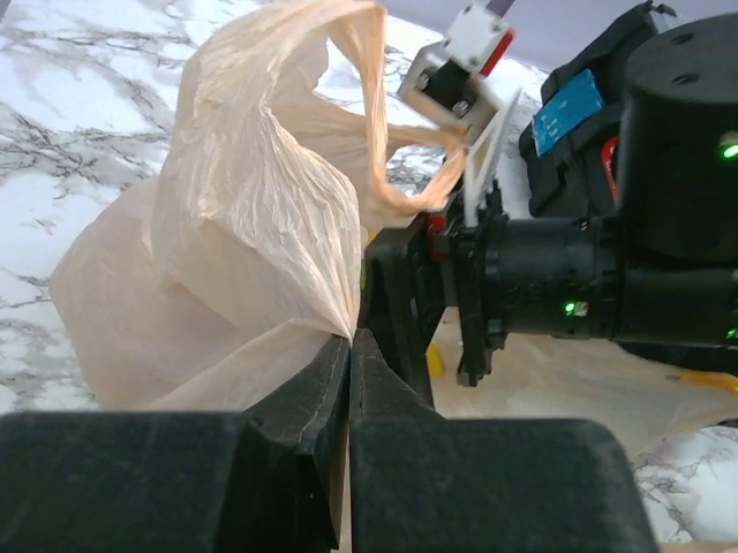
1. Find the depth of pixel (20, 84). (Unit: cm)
40.3 centimeters
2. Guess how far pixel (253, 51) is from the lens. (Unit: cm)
15.7 centimeters
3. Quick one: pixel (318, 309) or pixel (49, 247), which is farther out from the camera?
pixel (49, 247)
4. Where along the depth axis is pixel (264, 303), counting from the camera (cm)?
14.6 centimeters
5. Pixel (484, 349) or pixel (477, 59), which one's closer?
pixel (477, 59)
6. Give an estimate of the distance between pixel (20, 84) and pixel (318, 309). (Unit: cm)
44.5 centimeters
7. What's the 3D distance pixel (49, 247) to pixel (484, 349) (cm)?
33.9 centimeters
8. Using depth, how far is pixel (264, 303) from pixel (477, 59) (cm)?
11.9 centimeters
